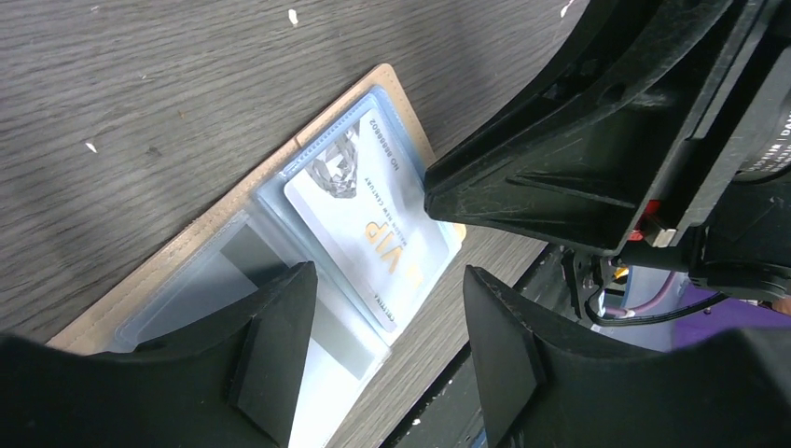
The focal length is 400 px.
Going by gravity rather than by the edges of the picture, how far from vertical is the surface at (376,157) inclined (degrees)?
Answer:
about 84 degrees
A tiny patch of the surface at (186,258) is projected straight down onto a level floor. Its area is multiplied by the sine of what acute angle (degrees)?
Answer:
about 90 degrees
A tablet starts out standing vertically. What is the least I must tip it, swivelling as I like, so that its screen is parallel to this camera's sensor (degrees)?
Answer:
about 46 degrees
